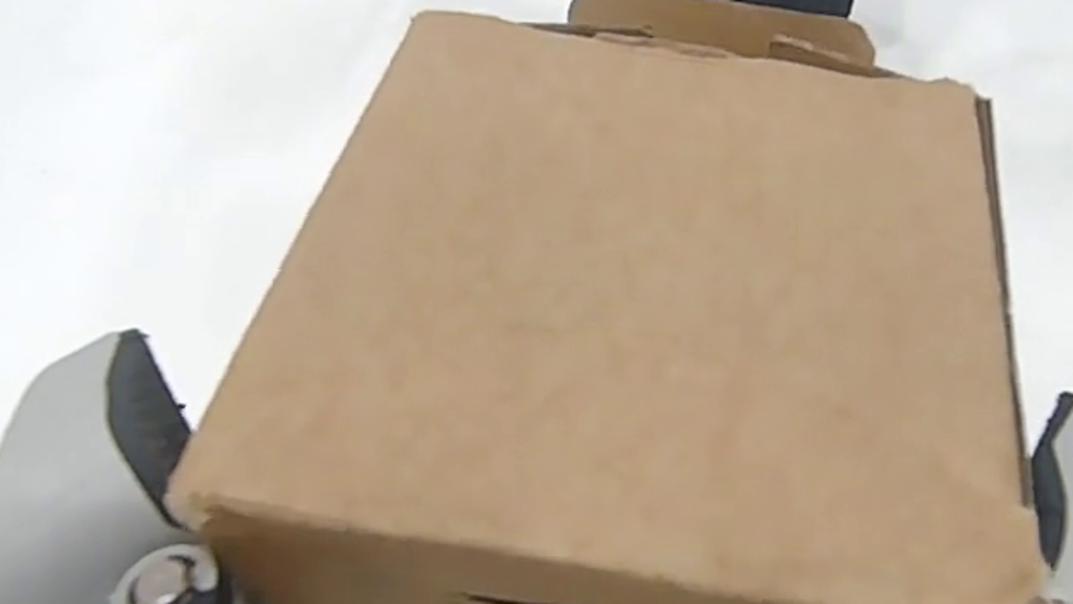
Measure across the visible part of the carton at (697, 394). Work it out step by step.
Physical span ~ 8.3 cm
Endpoints: (253, 320), (1021, 448)
Span in pixels = sqrt((1021 - 253)**2 + (448 - 320)**2) = 779 px
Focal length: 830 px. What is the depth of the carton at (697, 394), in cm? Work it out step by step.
Distance = focal length * physical span / span in pixels = 830 * 8.3 / 779 = 8.8 cm
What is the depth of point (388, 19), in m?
0.240
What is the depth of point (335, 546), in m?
0.081
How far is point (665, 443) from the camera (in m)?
0.082
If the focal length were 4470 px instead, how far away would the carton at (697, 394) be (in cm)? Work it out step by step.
Distance = focal length * physical span / span in pixels = 4470 * 8.3 / 779 = 47.6 cm
